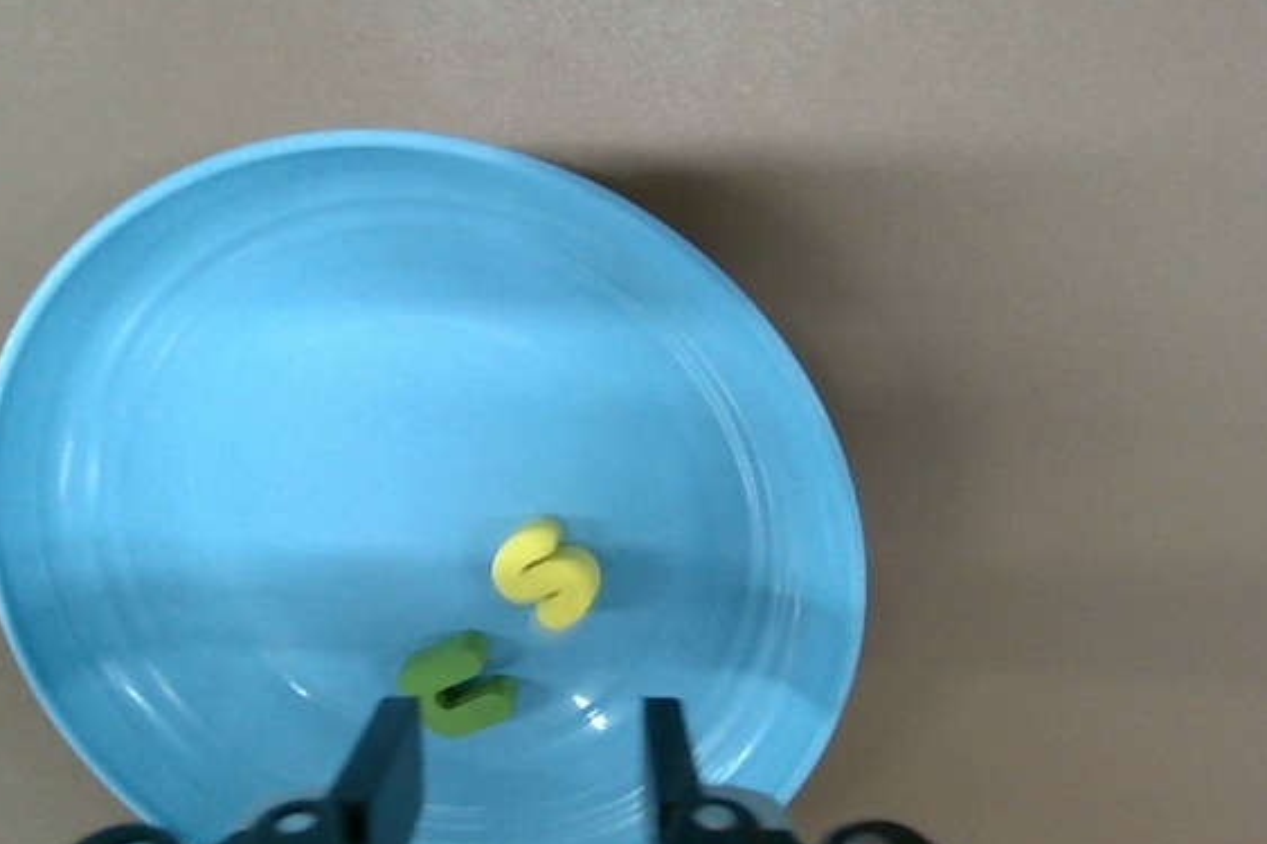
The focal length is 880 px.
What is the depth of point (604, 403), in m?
0.19
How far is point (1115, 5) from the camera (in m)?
0.17
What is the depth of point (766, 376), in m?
0.17
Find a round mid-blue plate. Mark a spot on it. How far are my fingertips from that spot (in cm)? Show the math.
Where the fingertips would meet: at (528, 744), depth ≈ 16.4 cm
Round mid-blue plate: at (194, 428), depth ≈ 20.2 cm
Ahead = object depth - fingertip depth = 20.2 - 16.4 = 3.8 cm
Right of the fingertips ≈ -8.0 cm
Down from the fingertips ≈ -5.9 cm
Distance = √(ahead² + right² + down²) = √(3.8² + (-8.0)² + (-5.9)²) = 10.6 cm
